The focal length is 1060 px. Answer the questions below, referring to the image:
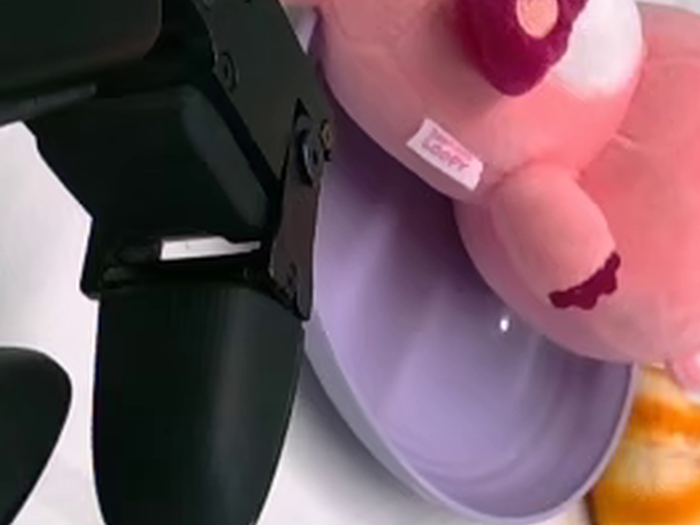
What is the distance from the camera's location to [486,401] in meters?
0.388

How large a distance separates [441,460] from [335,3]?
15.5cm

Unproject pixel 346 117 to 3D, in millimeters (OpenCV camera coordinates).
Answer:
(-2, -47, 353)

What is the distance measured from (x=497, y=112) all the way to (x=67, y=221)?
119 millimetres

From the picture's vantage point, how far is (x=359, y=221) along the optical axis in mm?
350

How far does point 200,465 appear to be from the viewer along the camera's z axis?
12.3 centimetres

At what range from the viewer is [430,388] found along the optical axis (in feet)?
1.196

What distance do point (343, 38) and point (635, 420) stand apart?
21.5 centimetres

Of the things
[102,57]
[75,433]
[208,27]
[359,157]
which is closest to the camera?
[102,57]

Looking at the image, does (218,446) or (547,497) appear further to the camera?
(547,497)

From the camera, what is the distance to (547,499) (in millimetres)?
371

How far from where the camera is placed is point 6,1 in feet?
0.250

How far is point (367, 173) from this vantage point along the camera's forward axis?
35.8cm

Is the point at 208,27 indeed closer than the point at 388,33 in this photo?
Yes

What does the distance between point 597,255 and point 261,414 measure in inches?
7.10

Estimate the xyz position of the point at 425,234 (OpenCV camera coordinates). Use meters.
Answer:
(0.025, -0.009, 0.377)

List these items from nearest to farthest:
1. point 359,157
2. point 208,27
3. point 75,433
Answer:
point 208,27
point 75,433
point 359,157

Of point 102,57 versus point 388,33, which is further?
point 388,33

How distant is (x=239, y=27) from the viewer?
124 mm

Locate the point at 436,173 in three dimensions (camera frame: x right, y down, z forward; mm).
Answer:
(24, -25, 311)

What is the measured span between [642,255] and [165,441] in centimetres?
21.6

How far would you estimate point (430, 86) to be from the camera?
0.952 feet

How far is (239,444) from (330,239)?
21.4cm
